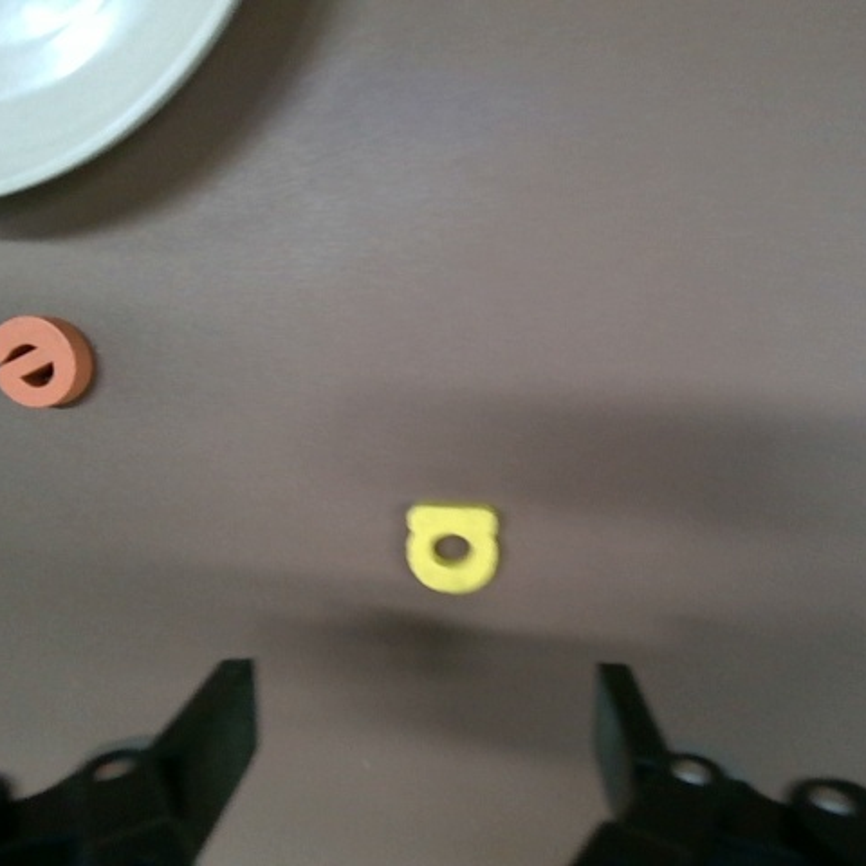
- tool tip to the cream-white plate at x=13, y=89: 184 millimetres
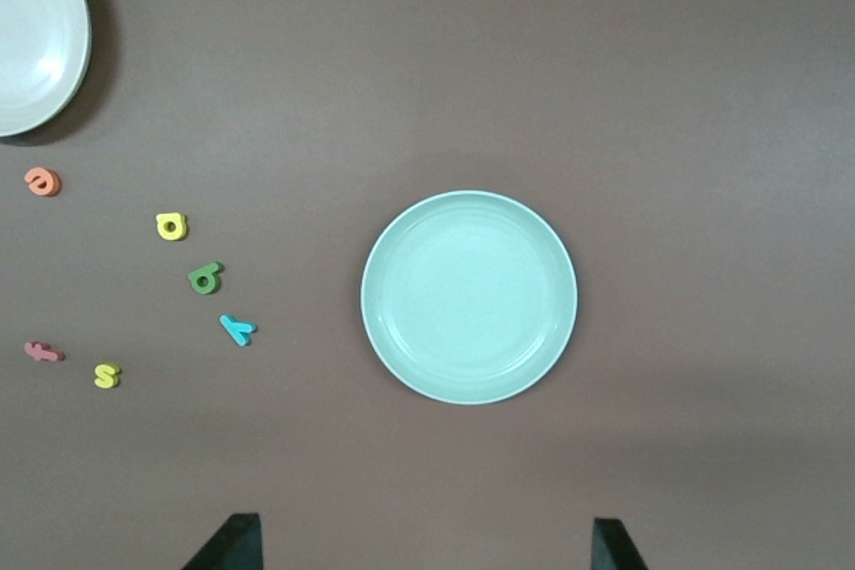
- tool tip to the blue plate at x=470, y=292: 383 millimetres
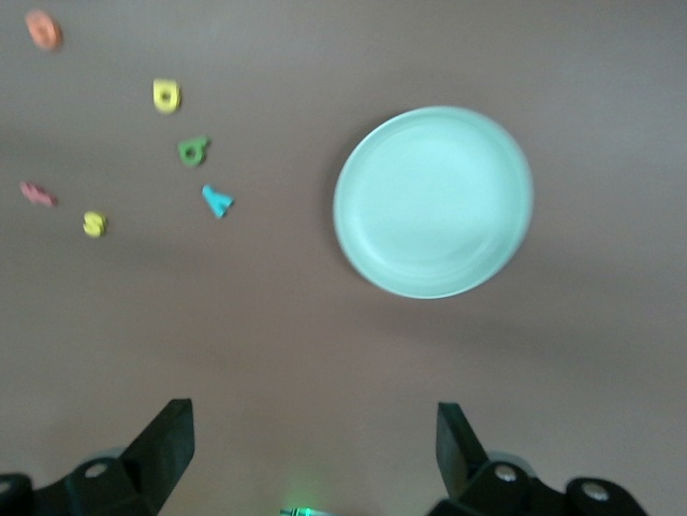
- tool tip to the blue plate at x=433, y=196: 320 millimetres
